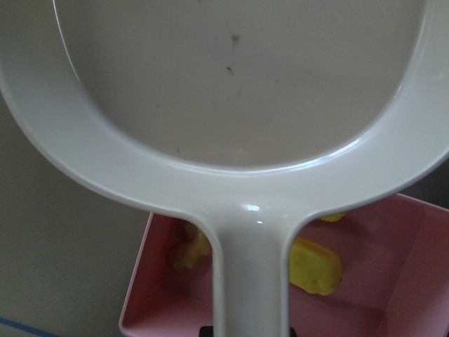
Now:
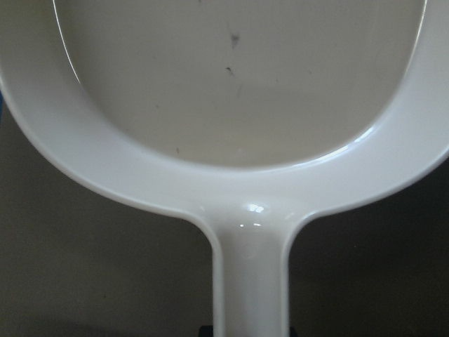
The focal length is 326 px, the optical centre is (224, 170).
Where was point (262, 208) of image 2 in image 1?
moved
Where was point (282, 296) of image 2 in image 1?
moved
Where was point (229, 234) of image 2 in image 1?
moved
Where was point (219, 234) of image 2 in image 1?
moved
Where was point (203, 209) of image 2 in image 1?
moved
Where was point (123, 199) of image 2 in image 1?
moved
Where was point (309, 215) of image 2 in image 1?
moved
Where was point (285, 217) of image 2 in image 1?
moved
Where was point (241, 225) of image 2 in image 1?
moved
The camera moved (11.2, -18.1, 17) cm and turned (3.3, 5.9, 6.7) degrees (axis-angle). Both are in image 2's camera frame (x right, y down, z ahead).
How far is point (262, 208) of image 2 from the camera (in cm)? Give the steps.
In image 1: it moved, so can't triangulate
Depth by eye ≈ 14.7 cm
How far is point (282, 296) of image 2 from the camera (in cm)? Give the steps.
In image 1: it moved, so can't triangulate
Depth by eye ≈ 12.6 cm
